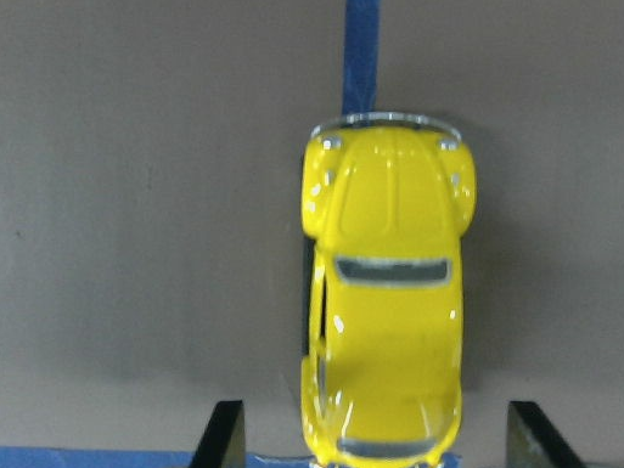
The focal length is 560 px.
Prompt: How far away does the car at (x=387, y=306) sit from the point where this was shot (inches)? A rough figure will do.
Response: About 5 inches.

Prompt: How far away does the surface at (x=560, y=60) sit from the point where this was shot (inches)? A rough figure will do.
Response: About 7 inches.

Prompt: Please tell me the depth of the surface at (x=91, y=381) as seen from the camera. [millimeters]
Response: About 183 millimeters.

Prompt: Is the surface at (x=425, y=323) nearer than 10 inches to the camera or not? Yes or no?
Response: Yes.

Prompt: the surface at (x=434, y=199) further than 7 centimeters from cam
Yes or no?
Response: Yes.

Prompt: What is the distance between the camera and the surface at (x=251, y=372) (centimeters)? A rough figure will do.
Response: About 18 centimeters.

